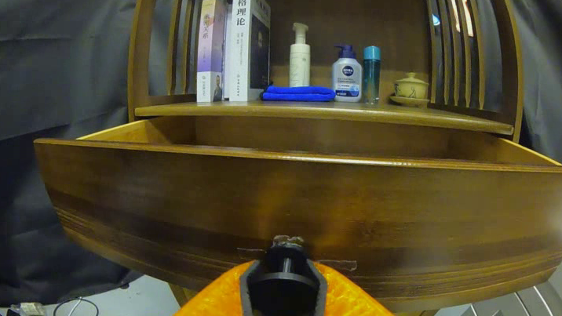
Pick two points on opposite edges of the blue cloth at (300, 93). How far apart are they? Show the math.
Physical size ≈ 13.3 cm
Edge pixels: (263, 93), (334, 94)
Size in the image = sqrt((334 - 263)^2 + (94 - 93)^2) = 71 px
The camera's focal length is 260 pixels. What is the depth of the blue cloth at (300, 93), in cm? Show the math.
Distance = focal length * physical size / size in the image = 260 * 13.3 / 71 = 48.7 cm
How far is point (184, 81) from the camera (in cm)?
44.8
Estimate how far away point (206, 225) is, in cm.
15.9
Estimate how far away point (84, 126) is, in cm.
64.5
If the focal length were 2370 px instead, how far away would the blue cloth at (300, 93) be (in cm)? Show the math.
Distance = focal length * physical size / size in the image = 2370 * 13.3 / 71 = 444.0 cm
